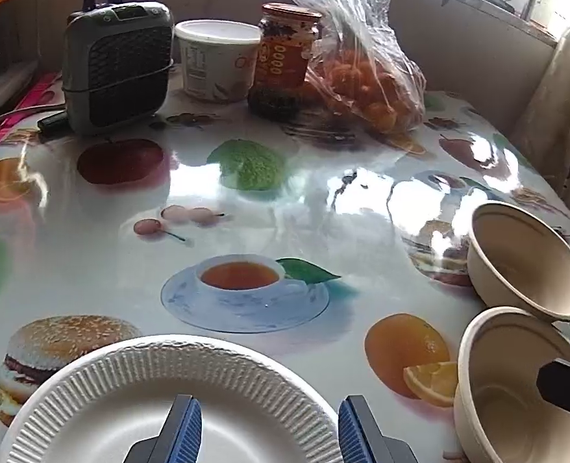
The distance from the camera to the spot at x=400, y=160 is forty-five centimetres.
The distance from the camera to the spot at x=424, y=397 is twenty-two centimetres.
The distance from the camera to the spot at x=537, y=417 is twenty-two centimetres.
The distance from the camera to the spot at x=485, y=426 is twenty-one centimetres.
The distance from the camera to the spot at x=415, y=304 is twenty-eight centimetres.
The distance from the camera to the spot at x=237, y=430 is seventeen centimetres.
